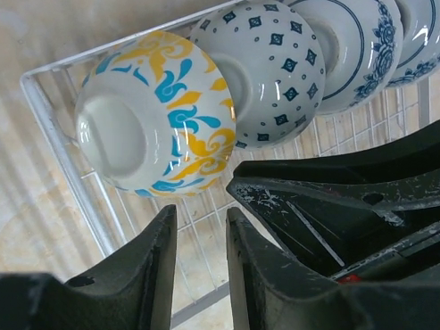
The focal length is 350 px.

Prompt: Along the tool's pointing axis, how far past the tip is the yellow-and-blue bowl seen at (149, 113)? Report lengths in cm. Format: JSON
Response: {"result_cm": 7.1}

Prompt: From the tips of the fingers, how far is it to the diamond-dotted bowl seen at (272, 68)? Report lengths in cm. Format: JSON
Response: {"result_cm": 11.9}

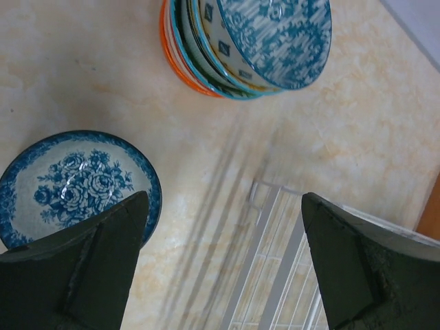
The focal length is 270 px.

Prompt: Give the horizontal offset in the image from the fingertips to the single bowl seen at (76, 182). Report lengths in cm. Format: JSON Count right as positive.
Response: {"right_cm": -13.9}

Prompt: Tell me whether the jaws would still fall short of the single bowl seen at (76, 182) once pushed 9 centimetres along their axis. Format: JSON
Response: {"result": false}

